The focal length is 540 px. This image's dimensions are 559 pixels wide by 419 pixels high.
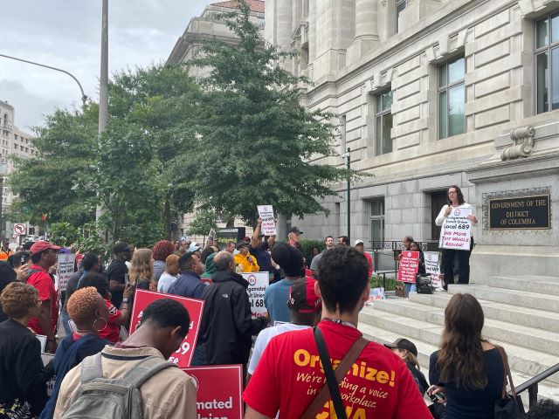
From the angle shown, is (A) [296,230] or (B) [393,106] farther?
(B) [393,106]

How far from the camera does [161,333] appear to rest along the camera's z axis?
283cm

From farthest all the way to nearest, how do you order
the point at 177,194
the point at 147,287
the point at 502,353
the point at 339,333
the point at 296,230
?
the point at 177,194 > the point at 296,230 > the point at 147,287 > the point at 502,353 > the point at 339,333

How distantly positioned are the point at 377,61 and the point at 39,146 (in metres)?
25.0

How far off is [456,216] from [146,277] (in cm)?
629

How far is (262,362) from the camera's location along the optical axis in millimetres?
2357

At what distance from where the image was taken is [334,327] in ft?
7.71

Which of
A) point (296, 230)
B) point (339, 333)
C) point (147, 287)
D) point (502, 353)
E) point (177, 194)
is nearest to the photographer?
point (339, 333)

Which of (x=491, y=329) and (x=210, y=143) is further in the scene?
(x=210, y=143)

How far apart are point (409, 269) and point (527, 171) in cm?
383

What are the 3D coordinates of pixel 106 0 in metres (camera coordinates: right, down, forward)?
(-4.98, -6.01, 15.65)

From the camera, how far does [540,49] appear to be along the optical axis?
57.6 ft

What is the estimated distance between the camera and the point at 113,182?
39.4ft

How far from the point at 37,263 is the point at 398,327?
614 cm

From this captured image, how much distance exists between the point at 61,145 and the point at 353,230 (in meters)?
22.4

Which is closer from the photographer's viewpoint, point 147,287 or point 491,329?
point 147,287

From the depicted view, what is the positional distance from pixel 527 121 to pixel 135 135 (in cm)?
1192

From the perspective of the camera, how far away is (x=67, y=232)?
43.6 feet

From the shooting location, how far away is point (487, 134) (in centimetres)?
1903

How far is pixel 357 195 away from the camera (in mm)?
27562

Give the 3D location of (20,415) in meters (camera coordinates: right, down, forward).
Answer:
(-1.93, 1.53, 4.06)

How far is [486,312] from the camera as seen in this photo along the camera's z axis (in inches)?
365

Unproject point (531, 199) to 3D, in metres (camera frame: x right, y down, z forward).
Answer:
(4.94, -0.20, 10.68)
